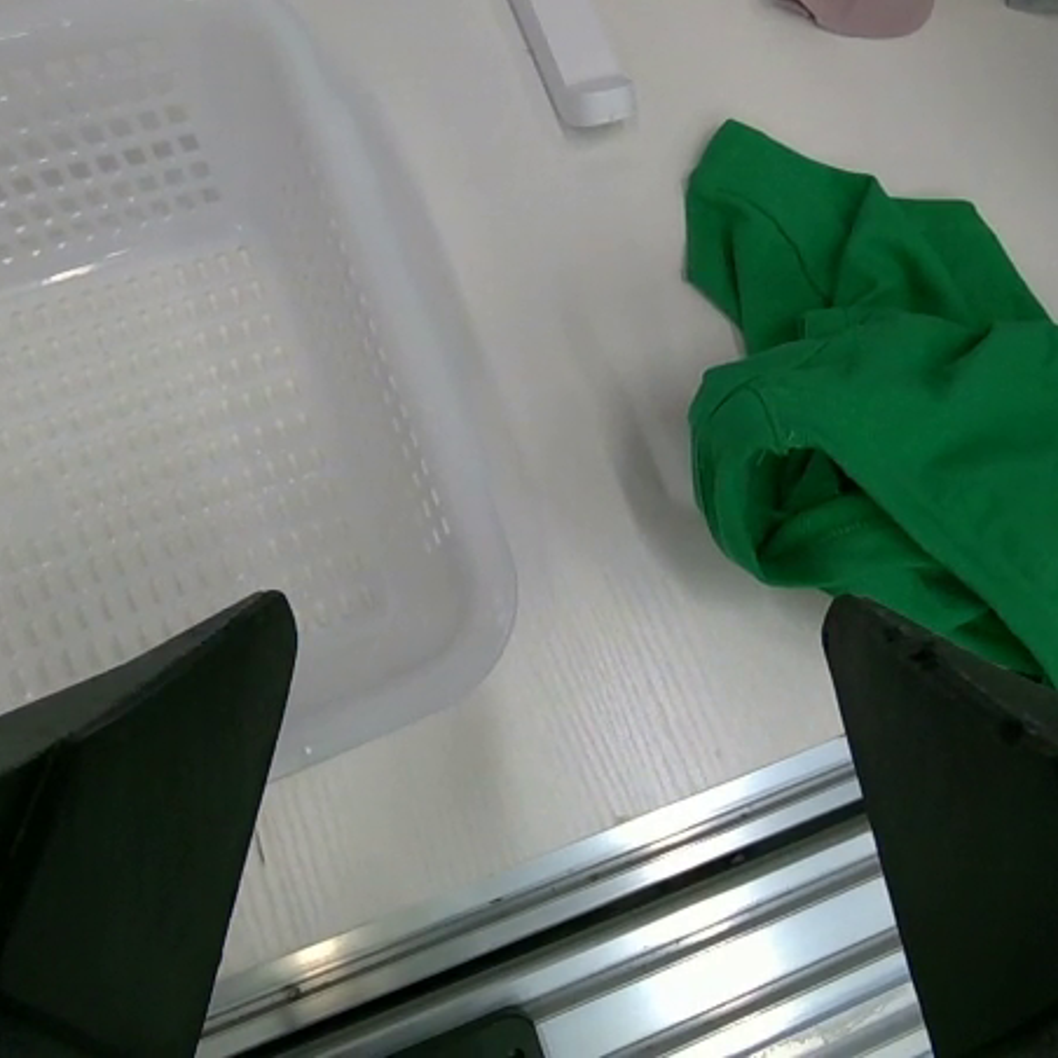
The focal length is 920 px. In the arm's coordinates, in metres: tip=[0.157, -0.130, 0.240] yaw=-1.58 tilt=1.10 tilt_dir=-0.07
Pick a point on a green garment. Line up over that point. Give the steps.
Green garment: pixel (967, 462)
Where the gripper would land: (494, 679)
Error right in the picture ≈ 0.181 m
Error up in the picture ≈ 0.086 m
Picture right, in the arm's axes = (cos(yaw), sin(yaw)) = (cos(-1.58), sin(-1.58)) = (-0.009, -1.000)
Picture up, in the arm's axes = (-sin(yaw), cos(yaw)) = (1.000, -0.009)
Move = error right * picture right + error up * picture up = 0.181 * (-0.009, -1.000) + 0.086 * (1.000, -0.009) = (0.084, -0.182) m
Target = tip + move = (0.157, -0.130) + (0.084, -0.182) = (0.241, -0.312) m
Length of the move = sqrt(0.084^2 + (-0.182)^2) = 0.200 m
Lined up before the move (within 0.02 m)? 0.200 >= 0.02, so no
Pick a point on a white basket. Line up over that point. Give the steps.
White basket: pixel (141, 378)
Where the gripper would land: (494, 679)
Error right in the picture ≈ -0.152 m
Error up in the picture ≈ 0.120 m
Picture right, in the arm's axes = (cos(yaw), sin(yaw)) = (cos(-1.58), sin(-1.58)) = (-0.009, -1.000)
Picture up, in the arm's axes = (-sin(yaw), cos(yaw)) = (1.000, -0.009)
Move = error right * picture right + error up * picture up = -0.152 * (-0.009, -1.000) + 0.120 * (1.000, -0.009) = (0.121, 0.151) m
Target = tip + move = (0.157, -0.130) + (0.121, 0.151) = (0.278, 0.021) m
Length of the move = sqrt(0.121^2 + 0.151^2) = 0.193 m
Lined up before the move (within 0.02 m)? 0.193 >= 0.02, so no
